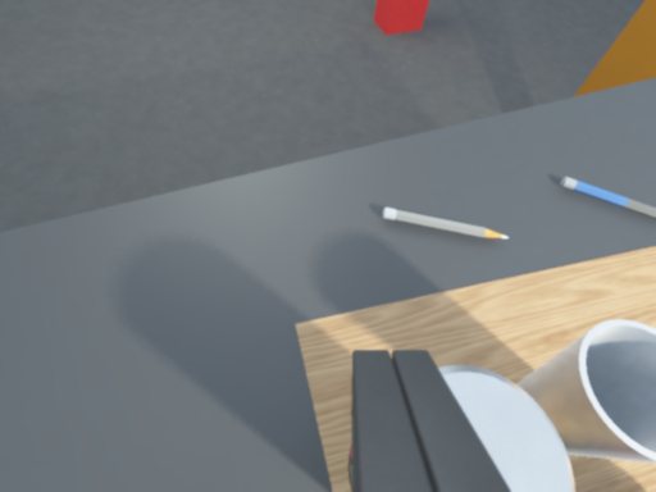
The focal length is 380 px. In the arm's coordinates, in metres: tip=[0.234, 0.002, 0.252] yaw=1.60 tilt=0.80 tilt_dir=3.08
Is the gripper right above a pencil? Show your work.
Pencil: at (440, 223)
Going straight down, the gripper lands at: (327, 442)
Error right in the picture ≈ 0.098 m
Error up in the picture ≈ 0.168 m
Picture right, in the arm's axes = (cos(yaw), sin(yaw)) = (cos(1.60), sin(1.60)) = (-0.029, 1.000)
Picture up, in the arm's axes = (-sin(yaw), cos(yaw)) = (-1.000, -0.029)
Move = error right × picture right + error up × picture up = 0.098 × (-0.029, 1.000) + 0.168 × (-1.000, -0.029) = (-0.171, 0.093) m
Target = tip + move = (0.234, 0.002) + (-0.171, 0.093) = (0.063, 0.095) m
Length of the move = √((-0.171)² + 0.093²) = 0.195 m
Lined up (within 0.02 m)? 0.195 ≥ 0.02, so no
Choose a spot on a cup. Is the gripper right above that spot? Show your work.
Cup: at (613, 386)
Going straight down, the gripper lands at: (327, 442)
Error right in the picture ≈ 0.171 m
Error up in the picture ≈ 0.028 m
Picture right, in the arm's axes = (cos(yaw), sin(yaw)) = (cos(1.60), sin(1.60)) = (-0.029, 1.000)
Picture up, in the arm's axes = (-sin(yaw), cos(yaw)) = (-1.000, -0.029)
Move = error right × picture right + error up × picture up = 0.171 × (-0.029, 1.000) + 0.028 × (-1.000, -0.029) = (-0.033, 0.170) m
Target = tip + move = (0.234, 0.002) + (-0.033, 0.170) = (0.201, 0.172) m
Length of the move = √((-0.033)² + 0.170²) = 0.173 m
Lined up (within 0.02 m)? 0.173 ≥ 0.02, so no
